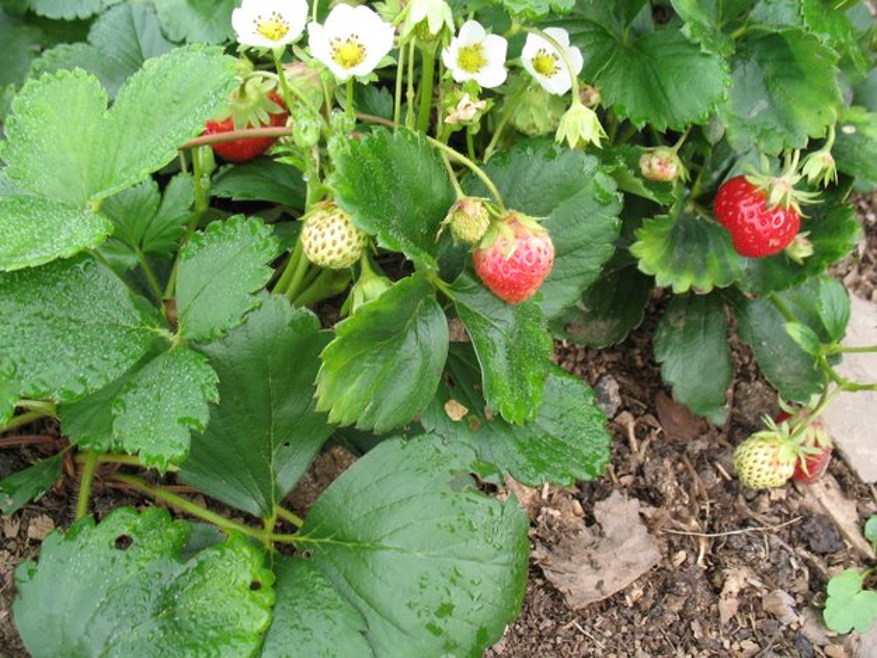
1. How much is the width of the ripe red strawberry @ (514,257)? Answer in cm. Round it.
about 3 cm
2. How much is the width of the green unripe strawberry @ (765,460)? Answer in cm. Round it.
about 2 cm
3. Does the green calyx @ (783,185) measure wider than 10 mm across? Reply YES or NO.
YES
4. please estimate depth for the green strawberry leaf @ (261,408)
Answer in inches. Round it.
about 20 in
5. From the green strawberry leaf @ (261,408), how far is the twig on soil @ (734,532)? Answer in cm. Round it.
about 21 cm
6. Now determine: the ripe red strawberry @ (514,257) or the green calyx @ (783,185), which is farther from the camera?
the green calyx
